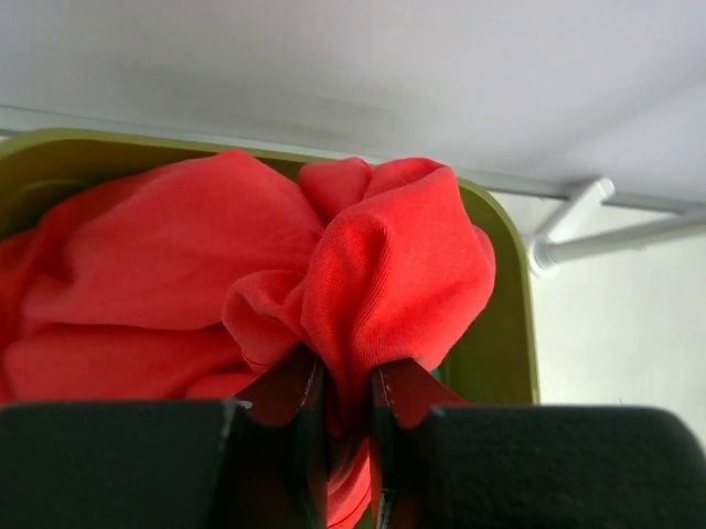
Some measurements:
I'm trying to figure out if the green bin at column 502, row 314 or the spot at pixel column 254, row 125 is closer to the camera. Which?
The green bin at column 502, row 314.
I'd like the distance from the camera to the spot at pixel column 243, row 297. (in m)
0.119 meters.
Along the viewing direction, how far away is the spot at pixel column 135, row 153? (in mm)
267 millimeters.
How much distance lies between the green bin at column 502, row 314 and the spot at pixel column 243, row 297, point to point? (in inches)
11.4 inches.
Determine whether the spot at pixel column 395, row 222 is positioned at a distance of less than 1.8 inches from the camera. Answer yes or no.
No.
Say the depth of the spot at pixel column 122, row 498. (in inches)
1.2 inches.
